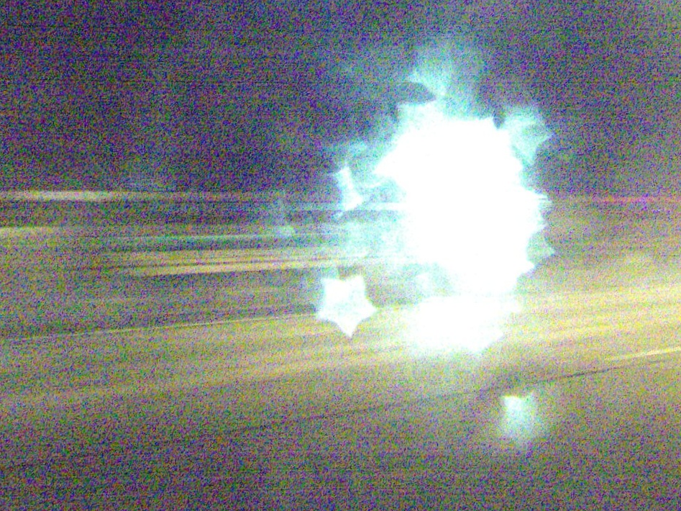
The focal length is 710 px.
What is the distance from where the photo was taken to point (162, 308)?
9201 millimetres

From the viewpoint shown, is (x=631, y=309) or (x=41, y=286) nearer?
(x=631, y=309)

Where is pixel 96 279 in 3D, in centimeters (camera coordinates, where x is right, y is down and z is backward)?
(-306, 27, -940)

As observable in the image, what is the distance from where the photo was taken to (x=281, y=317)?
8579mm

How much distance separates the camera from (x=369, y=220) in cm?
1121

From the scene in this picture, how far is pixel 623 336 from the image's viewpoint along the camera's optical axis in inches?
282

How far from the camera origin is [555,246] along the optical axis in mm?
12561

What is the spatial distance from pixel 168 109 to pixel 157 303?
52.8ft

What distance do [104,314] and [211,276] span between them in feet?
5.55

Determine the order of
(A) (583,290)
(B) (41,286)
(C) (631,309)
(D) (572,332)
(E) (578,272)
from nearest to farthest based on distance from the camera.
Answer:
(D) (572,332) < (C) (631,309) < (B) (41,286) < (A) (583,290) < (E) (578,272)

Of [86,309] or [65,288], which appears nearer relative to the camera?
[86,309]

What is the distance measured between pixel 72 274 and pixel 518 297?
5867mm

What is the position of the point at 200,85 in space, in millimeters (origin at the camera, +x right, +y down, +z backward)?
(-6347, -7475, -32563)

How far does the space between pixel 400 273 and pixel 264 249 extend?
7.90 feet

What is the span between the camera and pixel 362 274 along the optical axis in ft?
36.9

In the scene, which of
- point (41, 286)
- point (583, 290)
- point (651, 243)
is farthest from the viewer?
point (651, 243)

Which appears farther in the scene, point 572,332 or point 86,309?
point 86,309

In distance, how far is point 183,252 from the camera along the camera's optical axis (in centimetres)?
978

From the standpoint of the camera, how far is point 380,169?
44306 mm

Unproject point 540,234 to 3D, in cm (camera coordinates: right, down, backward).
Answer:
(359, -36, -1241)

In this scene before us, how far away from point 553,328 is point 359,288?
11.7 feet

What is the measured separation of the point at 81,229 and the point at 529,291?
623 cm

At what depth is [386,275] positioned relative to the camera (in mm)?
11362
